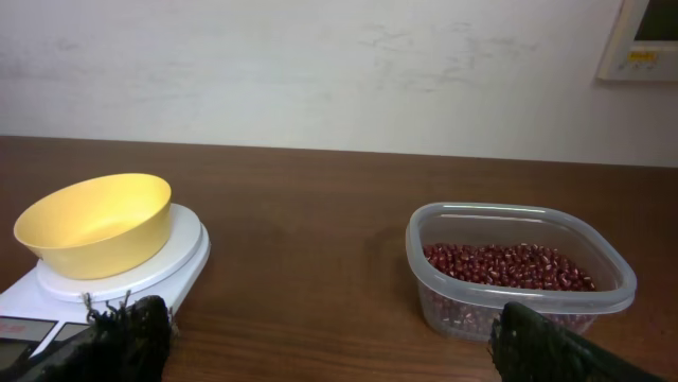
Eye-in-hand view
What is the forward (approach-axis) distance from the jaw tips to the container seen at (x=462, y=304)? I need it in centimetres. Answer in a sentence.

The gripper's remaining advance to be level with the container seen at (x=462, y=304) is 12.3 cm.

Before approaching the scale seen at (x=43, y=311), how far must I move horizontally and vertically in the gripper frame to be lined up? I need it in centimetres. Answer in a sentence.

The gripper should go 24.0 cm to the left and 13.5 cm down.

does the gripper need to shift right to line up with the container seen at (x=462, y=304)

Yep

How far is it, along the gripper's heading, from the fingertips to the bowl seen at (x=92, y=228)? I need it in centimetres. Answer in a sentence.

Along the gripper's pointing direction, the bowl seen at (x=92, y=228) lies ahead of the fingertips by 22.2 cm.

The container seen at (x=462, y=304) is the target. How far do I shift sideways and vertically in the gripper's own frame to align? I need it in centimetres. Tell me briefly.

You'd move 9.2 cm to the right and 10.9 cm down.

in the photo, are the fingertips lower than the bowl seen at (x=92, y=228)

Yep.

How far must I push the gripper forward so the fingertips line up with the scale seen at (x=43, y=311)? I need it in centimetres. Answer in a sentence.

The along-axis distance from the fingertips to the scale works out to 13.9 cm.

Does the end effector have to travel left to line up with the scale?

Yep

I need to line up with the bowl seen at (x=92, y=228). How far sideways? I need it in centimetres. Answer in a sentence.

The lateral move that lines the hand up with the bowl seen at (x=92, y=228) is 24.6 cm to the left.

